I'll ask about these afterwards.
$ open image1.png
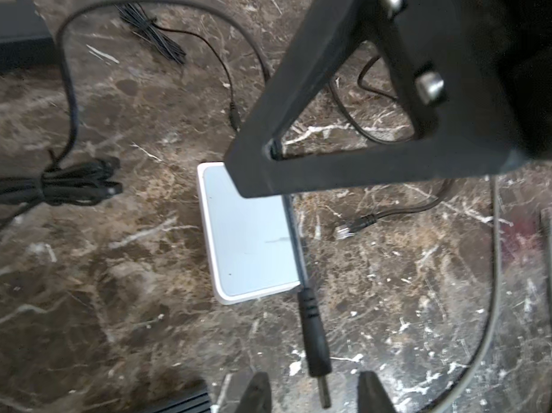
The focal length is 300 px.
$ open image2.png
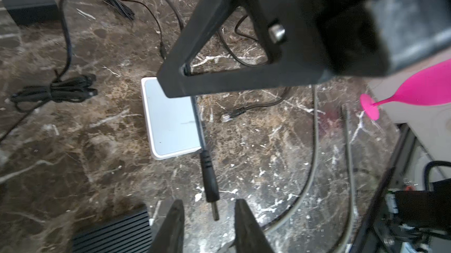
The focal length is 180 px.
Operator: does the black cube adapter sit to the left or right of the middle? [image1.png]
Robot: Left.
